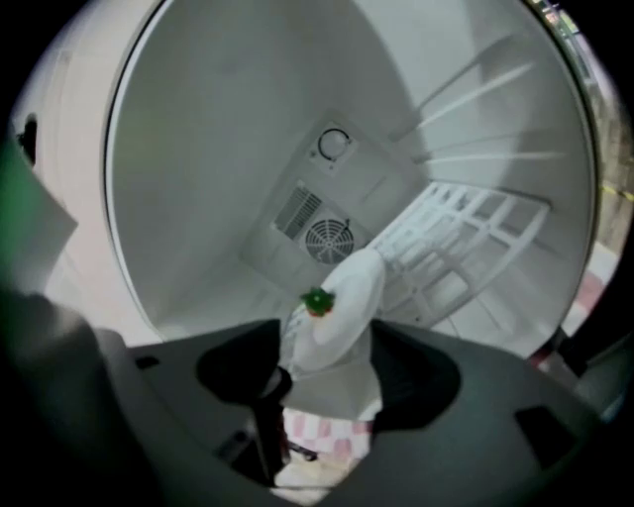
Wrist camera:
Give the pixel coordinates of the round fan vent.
(327, 238)
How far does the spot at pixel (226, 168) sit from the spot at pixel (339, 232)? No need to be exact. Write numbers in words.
seventeen centimetres
